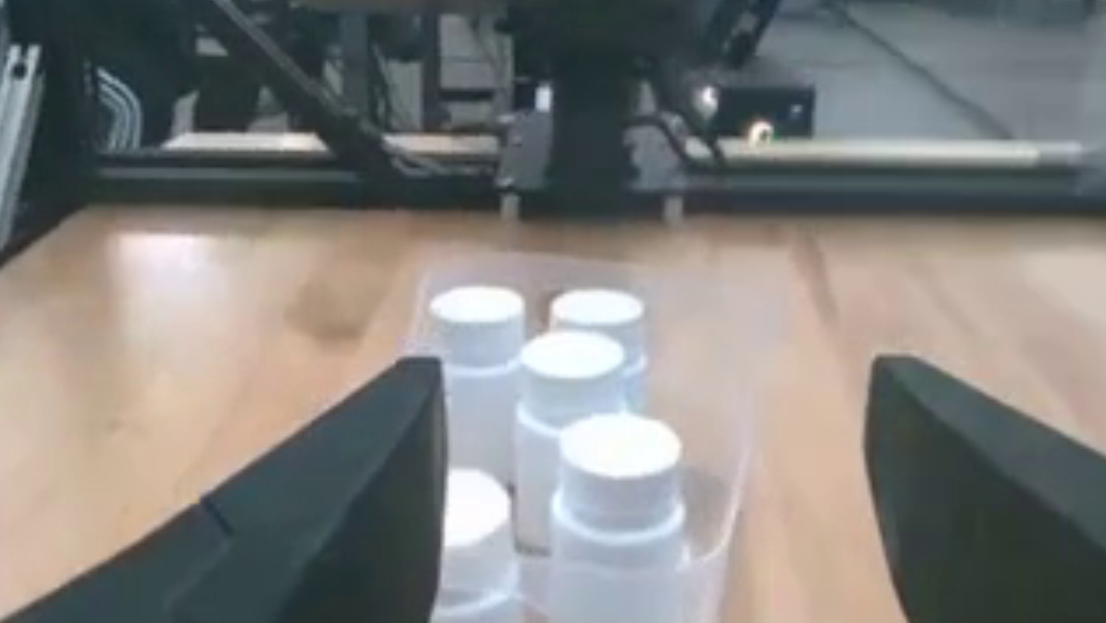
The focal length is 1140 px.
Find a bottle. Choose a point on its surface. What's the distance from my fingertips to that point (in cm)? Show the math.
Where the fingertips would meet: at (670, 426), depth ≈ 10.9 cm
Bottle: at (614, 512), depth ≈ 32.0 cm
Forward = object depth - fingertip depth = 32.0 - 10.9 = 21.1 cm
Right of the fingertips ≈ 0.5 cm
Down from the fingertips ≈ 6.0 cm
Straight-line distance = √(forward² + right² + down²) = √(21.1² + 0.5² + 6.0²) = 21.9 cm
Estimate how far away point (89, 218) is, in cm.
76.1
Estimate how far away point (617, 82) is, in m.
0.725
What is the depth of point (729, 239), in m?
0.721
